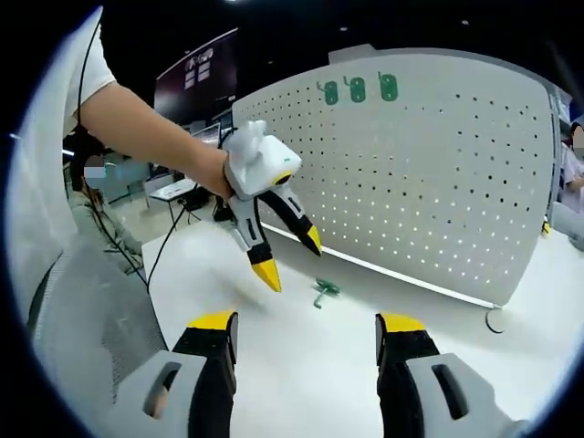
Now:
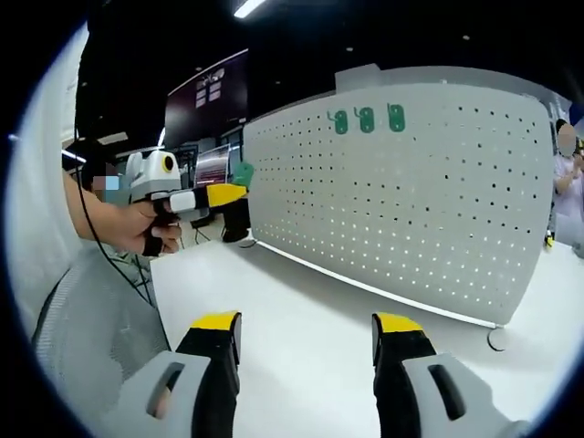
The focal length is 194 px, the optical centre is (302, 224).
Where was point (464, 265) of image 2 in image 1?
[461, 240]
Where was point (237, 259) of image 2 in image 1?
[231, 239]
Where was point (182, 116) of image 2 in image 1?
[171, 99]
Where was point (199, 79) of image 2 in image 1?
[188, 61]
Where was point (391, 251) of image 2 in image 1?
[385, 224]
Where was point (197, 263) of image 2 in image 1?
[189, 243]
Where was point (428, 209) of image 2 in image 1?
[423, 180]
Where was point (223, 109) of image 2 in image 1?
[212, 91]
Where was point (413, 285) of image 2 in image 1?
[408, 259]
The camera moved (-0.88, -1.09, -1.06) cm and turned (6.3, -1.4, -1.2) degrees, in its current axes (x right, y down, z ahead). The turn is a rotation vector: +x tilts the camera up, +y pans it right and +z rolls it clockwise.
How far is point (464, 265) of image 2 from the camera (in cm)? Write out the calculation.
Match in image 1: (461, 240)
Lens distortion: too large to triangulate
Depth by eye ≈ 21.5 cm
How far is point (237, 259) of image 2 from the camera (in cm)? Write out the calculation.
Match in image 1: (231, 239)
Lens distortion: small
Without the rotation = (231, 239) rotated by (-6.3, 1.4, 1.2) degrees = (235, 259)
Parallax in x = 235 - 237 = -2 px, too small to triangulate
Depth by eye ≈ 51.0 cm
